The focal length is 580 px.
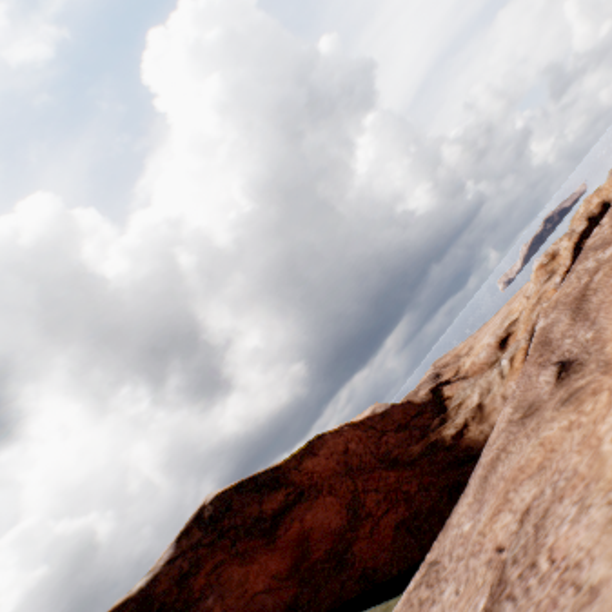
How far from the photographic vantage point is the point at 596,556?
20.3 ft

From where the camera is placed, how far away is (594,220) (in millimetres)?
38151

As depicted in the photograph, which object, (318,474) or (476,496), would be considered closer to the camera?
(476,496)

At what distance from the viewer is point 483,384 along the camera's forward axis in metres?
34.1

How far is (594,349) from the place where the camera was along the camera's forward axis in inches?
587

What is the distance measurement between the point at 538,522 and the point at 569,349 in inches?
362

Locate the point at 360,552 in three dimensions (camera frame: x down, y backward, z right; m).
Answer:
(10.76, -25.56, 2.55)

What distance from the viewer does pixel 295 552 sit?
85.1 feet

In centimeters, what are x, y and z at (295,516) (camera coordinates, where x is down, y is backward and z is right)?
(958, -2718, -27)

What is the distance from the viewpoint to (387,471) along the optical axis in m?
27.5

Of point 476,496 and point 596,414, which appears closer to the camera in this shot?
point 596,414

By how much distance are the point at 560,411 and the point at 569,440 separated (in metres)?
2.63

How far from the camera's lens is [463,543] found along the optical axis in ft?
37.4

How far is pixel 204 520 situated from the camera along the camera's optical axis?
27389 millimetres

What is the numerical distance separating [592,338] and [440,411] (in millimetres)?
21856

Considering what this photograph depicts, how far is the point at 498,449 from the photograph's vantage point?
1455 cm

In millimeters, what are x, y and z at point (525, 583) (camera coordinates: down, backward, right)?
(3551, -7139, 2827)

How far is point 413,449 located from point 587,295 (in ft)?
53.6

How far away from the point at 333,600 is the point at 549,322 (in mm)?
14526

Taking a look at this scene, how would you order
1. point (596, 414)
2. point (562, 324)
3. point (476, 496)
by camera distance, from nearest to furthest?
point (596, 414), point (476, 496), point (562, 324)

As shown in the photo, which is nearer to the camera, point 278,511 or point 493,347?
point 278,511

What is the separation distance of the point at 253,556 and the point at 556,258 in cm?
2796

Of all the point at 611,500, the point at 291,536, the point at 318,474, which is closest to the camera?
the point at 611,500
